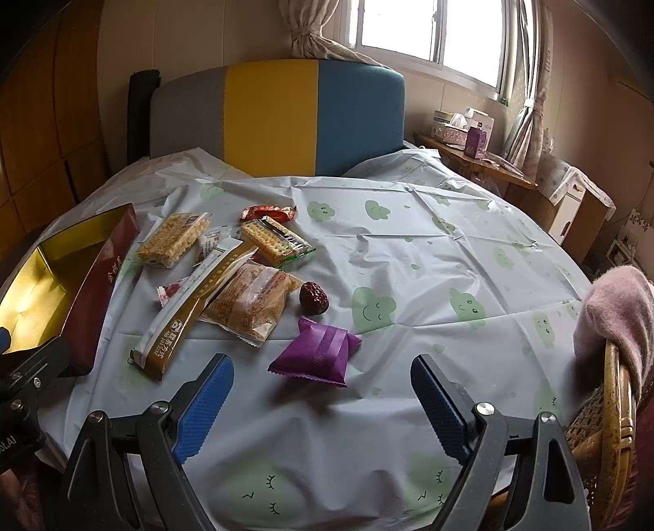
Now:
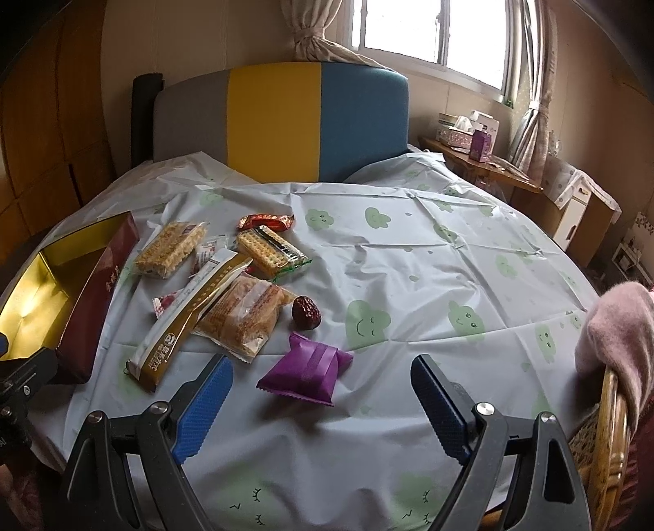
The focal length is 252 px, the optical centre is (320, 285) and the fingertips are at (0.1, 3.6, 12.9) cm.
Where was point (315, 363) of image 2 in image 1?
[326, 345]
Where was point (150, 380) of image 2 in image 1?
[156, 368]
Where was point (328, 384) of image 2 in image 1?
[340, 365]
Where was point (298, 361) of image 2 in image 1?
[309, 343]
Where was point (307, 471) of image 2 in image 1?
[321, 454]
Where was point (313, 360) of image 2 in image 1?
[324, 342]
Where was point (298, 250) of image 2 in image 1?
[302, 239]
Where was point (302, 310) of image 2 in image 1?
[311, 295]
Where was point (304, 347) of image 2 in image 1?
[315, 329]
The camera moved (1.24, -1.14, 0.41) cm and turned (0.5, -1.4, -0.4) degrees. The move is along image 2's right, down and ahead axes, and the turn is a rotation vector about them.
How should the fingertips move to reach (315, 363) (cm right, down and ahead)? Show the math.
Same point in image 1: (326, 345)
Lens distortion: small
Without the rotation = (326, 345) rotated by (-0.5, 1.4, 0.4) degrees = (332, 347)
Parallax in x = 332 - 315 = 17 px
Pixels from centre = 332 - 320 = 12 px
Depth = (focal length × move right - pixels from centre × move ahead) / parallax = (252 × 1.24 - 12 × 0.41) / 17 = (312.48 - 4.92) / 17 = 307.56 / 17 = 18.1 cm
Right of the camera ≈ -0.4 cm
Down from the camera ≈ 5.8 cm
From the fingertips = (right, down, depth) - fingertips = (-0.4, 5.8, 18.1) - (0.1, 3.6, 12.9) = (-0.5, 2.2, 5.2) cm
Between the fingers? no
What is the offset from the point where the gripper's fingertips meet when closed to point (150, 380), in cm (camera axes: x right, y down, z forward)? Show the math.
Same point in image 1: (156, 368)
Lens distortion: too large to triangulate
Depth by eye ≈ 16.7 cm
Right of the camera ≈ -14.6 cm
Down from the camera ≈ 8.2 cm
From the fingertips = (right, down, depth) - fingertips = (-14.6, 8.2, 16.7) - (0.1, 3.6, 12.9) = (-14.7, 4.6, 3.8) cm
Between the fingers? no
